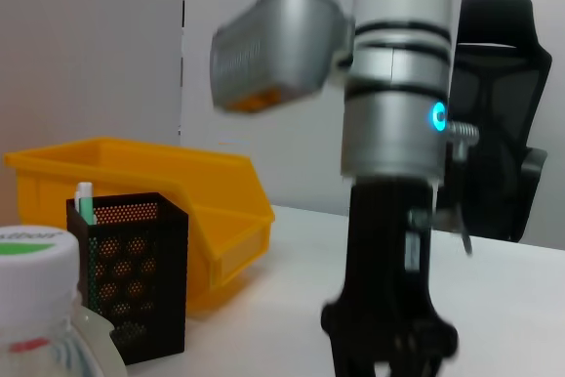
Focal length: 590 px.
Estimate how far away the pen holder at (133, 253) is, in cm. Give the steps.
Real size ≈ 12.8 cm
Edges: (125, 196), (138, 361)
Size in pixels = √((138 - 125)² + (361 - 196)²) = 166 px
Depth = focal length · real size / size in pixels = 590 · 12.8 / 166 = 45.5 cm
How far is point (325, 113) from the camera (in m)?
0.88
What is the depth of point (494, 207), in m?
2.12
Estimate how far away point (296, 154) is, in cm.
89.5
